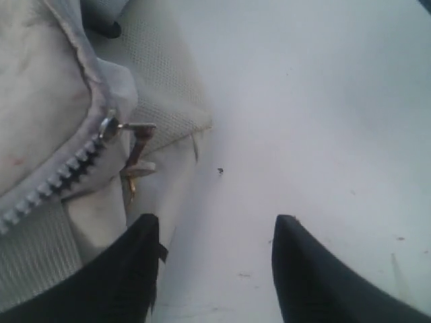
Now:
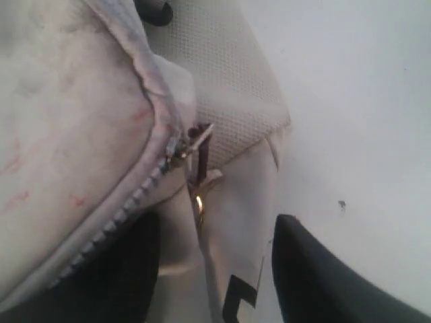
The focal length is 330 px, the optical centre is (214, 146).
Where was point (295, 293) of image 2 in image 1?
on the gripper
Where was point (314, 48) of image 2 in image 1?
[218, 52]
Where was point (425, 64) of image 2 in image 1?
[306, 75]
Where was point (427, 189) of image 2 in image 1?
[292, 170]
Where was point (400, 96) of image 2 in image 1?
[282, 97]
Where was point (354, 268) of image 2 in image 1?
[225, 225]
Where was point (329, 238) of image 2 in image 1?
[209, 201]
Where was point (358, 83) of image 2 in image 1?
[250, 84]
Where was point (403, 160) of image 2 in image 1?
[276, 146]
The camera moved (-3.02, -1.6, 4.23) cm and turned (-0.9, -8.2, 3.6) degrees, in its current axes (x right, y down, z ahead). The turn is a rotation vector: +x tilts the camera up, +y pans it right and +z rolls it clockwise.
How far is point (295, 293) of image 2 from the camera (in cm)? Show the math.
Same point in image 1: it moves with the camera, so can't triangulate
Estimated depth ≈ 9.6 cm
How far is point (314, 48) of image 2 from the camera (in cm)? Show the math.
Same point in image 1: (218, 52)
Lens distortion: small
Without the rotation = (218, 52) rotated by (0.9, 8.2, -3.6) degrees = (260, 44)
Parallax in x = 260 − 314 = -54 px
Pixels from centre = 260 − 214 = 46 px
Depth = (focal length × move right − pixels from centre × move ahead) ÷ parallax = (330 × (-3.02) − 46 × 4.23) ÷ (-54) = (-996.6 − 194.58) ÷ (-54) = -1191.18 ÷ (-54) = 22.1 cm
